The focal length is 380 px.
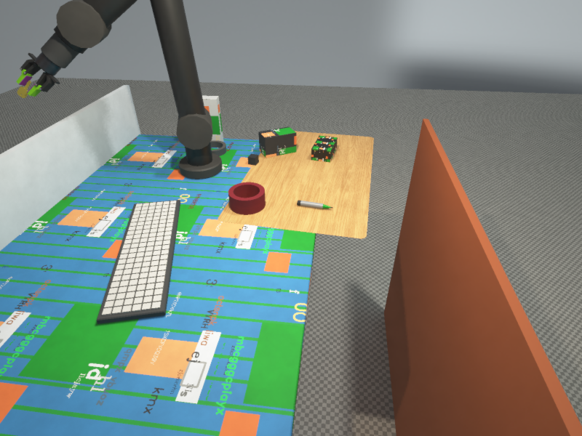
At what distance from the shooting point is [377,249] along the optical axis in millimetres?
2417

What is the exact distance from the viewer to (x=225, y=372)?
659 mm

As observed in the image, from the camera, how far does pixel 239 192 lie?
3.661ft

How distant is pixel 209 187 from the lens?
1.20 m

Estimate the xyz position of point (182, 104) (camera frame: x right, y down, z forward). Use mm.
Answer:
(-325, -340, 1125)

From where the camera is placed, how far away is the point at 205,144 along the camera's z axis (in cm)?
118.5

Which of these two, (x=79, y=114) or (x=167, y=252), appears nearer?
(x=167, y=252)

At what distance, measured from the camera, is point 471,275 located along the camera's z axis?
0.82 metres

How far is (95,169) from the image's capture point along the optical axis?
4.230 ft

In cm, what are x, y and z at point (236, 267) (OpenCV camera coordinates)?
(-12.7, 11.7, 88.3)

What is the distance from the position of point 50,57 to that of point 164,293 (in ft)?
2.38

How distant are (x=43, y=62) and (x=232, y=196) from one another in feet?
2.02

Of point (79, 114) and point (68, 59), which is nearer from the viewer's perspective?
point (68, 59)

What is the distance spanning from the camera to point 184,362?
2.213ft

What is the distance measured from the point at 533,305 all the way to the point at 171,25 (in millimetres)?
2154

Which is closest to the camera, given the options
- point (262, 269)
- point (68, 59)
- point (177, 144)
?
point (262, 269)

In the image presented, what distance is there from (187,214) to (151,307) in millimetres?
359

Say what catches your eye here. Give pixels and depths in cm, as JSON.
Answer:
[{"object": "box", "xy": [324, 148], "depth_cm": 132.6}, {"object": "marker", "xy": [313, 205], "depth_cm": 108.4}, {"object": "keyboard", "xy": [142, 264], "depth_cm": 86.7}]
